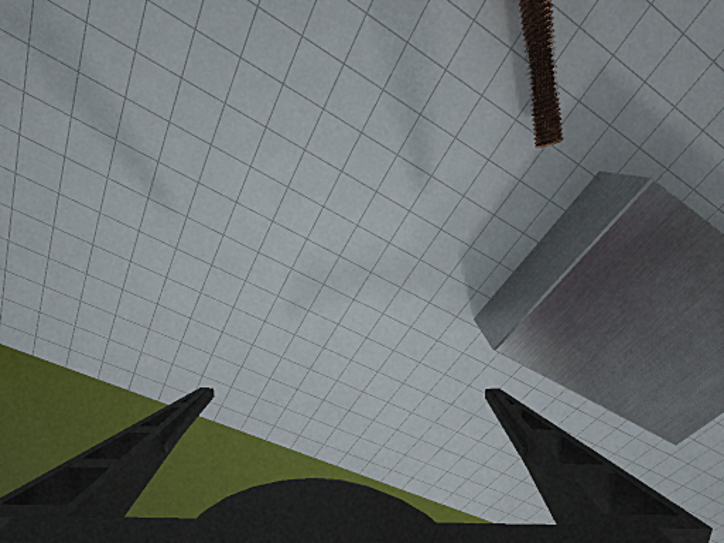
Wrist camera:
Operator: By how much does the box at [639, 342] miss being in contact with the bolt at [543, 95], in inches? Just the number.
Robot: 1.2
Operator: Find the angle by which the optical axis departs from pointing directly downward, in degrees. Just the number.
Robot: 23
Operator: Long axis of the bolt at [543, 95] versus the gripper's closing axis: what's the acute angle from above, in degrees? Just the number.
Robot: 72
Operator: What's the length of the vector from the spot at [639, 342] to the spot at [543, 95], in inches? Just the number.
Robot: 4.6
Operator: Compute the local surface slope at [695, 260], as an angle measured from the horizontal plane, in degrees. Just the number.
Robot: 0
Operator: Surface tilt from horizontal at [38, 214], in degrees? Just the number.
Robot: 0
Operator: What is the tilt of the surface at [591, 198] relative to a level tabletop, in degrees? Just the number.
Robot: 90
